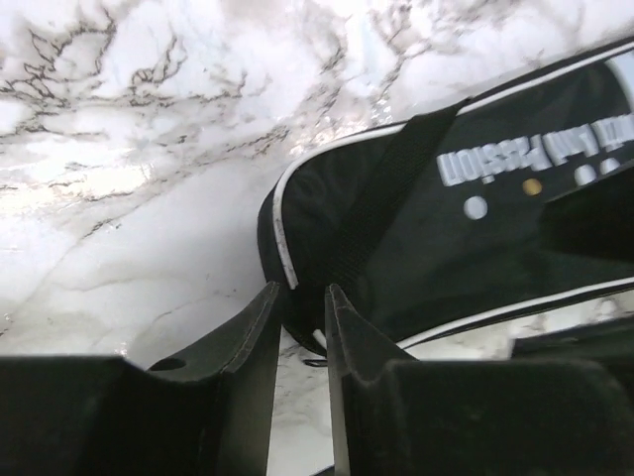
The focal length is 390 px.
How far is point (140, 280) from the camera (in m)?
0.164
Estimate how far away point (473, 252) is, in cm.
18.3
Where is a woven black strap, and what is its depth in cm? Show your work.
Pixel: (414, 146)
Edge pixels: (367, 183), (401, 205)
Size in the image = sqrt((401 - 367)^2 + (205 - 183)^2) = 40 px
Actual size ≈ 1.8 cm
Depth = focal length * actual size / size in the image = 390 * 1.8 / 40 = 17.6 cm
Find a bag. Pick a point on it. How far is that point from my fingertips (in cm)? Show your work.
Where the fingertips would meet: at (302, 291), depth ≈ 14.9 cm
Bag: at (414, 213), depth ≈ 17.5 cm
Ahead = object depth - fingertip depth = 17.5 - 14.9 = 2.6 cm
Right of the fingertips ≈ 4.9 cm
Down from the fingertips ≈ -3.2 cm
Straight-line distance = sqrt(ahead^2 + right^2 + down^2) = sqrt(2.6^2 + 4.9^2 + (-3.2)^2) = 6.4 cm
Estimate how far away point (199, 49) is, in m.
0.170
